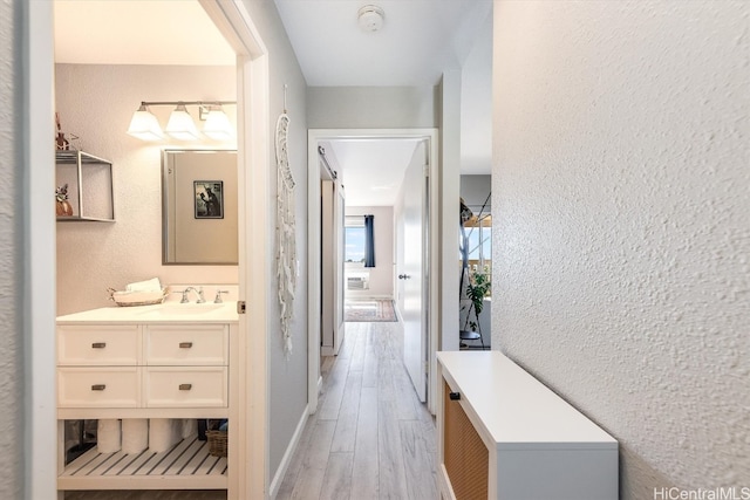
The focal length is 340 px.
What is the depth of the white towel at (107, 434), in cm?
176.6
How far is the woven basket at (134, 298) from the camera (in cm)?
197.7
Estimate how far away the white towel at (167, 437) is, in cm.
178.4
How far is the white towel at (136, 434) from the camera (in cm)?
176.9
